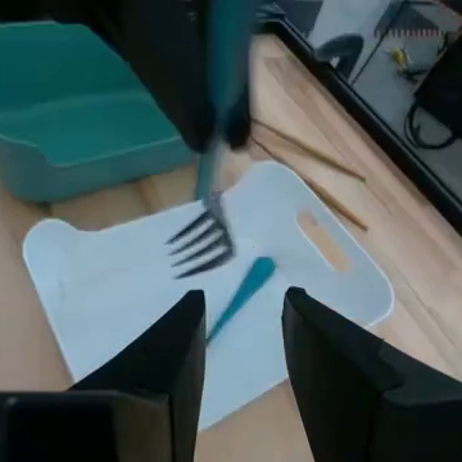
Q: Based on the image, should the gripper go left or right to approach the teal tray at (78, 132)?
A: Left
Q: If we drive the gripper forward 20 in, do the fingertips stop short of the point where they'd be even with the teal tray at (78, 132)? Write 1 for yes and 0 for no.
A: 0
